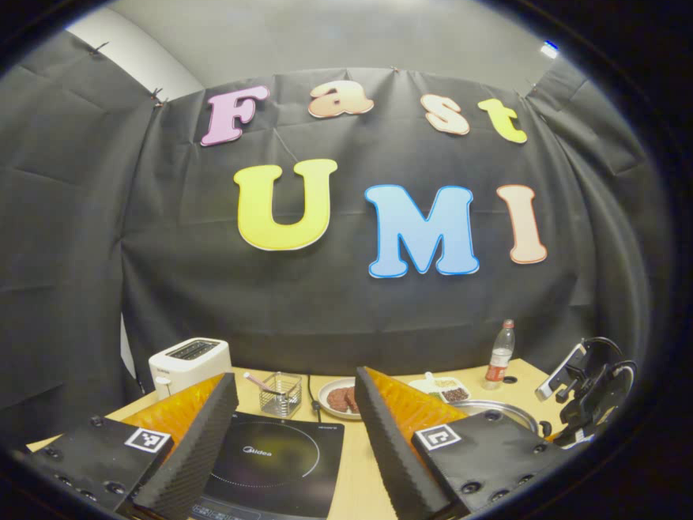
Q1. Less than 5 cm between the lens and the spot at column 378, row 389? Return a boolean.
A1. False

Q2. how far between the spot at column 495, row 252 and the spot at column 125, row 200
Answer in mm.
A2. 1425

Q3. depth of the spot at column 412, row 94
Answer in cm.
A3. 85.8

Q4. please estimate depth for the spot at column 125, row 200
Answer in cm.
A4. 73.5

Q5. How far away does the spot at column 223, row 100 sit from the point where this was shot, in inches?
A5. 35.8

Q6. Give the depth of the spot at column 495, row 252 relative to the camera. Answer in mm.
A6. 715

